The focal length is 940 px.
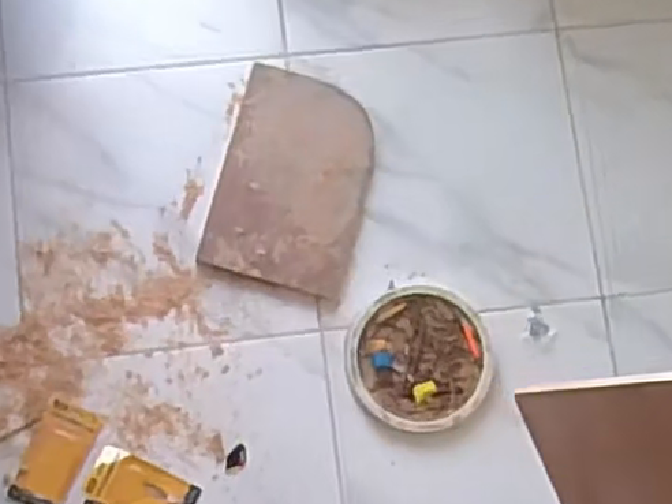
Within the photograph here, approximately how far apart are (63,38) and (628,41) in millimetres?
773

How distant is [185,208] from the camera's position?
1.243m

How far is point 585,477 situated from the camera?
0.745 metres

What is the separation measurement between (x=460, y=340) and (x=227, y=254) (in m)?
0.325

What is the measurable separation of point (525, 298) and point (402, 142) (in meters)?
0.264

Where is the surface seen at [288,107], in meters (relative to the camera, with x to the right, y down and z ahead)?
(-0.064, -0.194, 1.261)

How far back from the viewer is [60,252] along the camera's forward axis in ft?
3.994

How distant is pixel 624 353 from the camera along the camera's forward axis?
49.15 inches

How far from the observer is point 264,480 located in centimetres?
119.7

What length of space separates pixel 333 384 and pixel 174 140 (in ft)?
1.279

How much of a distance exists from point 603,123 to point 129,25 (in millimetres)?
660

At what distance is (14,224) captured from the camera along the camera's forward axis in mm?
1211

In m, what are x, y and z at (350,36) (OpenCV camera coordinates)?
(0.019, -0.296, 1.298)

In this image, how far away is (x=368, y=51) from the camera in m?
1.291

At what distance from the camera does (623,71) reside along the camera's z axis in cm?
130.8

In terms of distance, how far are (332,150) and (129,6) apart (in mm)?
344

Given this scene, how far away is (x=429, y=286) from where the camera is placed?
1.248 meters

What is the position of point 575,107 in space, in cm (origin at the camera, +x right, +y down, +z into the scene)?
(32.6, -19.7, 129.9)
